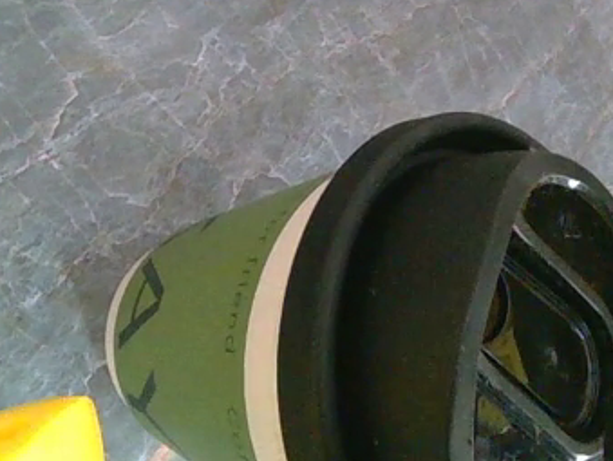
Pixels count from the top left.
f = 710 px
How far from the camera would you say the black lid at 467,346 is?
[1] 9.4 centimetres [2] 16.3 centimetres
1
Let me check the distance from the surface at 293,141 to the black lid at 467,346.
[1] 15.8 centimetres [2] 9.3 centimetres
1
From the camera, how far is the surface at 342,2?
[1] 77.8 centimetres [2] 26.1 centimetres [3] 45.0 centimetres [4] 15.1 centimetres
2
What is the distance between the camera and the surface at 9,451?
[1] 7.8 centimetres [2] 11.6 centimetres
1
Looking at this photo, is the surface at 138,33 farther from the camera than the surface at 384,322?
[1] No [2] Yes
2
